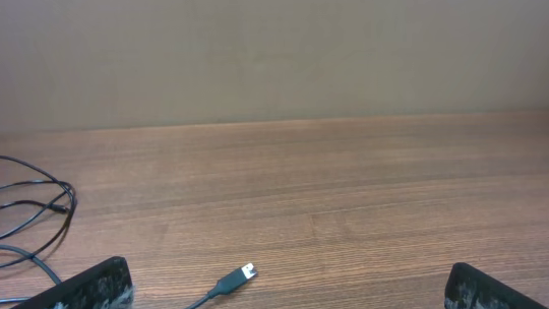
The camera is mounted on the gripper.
### Checking: how far is the surface at (24,114) from my camera right now?
60.8 cm.

### Depth to the surface at (104,198), please.
42.7 cm.

### Estimate the depth separation of the surface at (238,103) relative to the surface at (462,283).
54.0 cm.

### camera distance: the surface at (80,141) less than the surface at (393,254)?
Nope.

### What's the depth of the surface at (229,45) in this frame?
57.3 cm.

